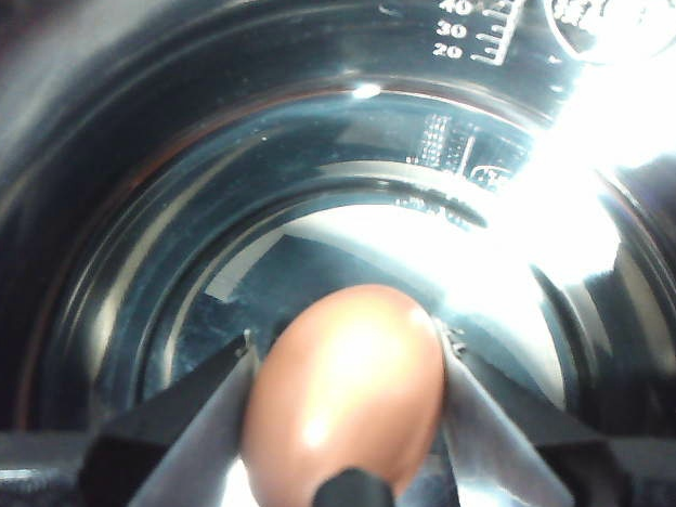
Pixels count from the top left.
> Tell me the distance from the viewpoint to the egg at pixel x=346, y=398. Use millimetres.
The camera is 95 millimetres from the egg at pixel x=346, y=398.
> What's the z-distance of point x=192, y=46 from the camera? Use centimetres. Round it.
Maybe 11 centimetres.
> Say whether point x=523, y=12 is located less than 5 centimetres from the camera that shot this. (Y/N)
N
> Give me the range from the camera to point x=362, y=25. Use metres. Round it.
It's about 0.11 metres away.
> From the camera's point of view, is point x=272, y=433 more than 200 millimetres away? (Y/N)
N
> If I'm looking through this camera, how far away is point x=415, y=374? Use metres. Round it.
About 0.10 metres from the camera.
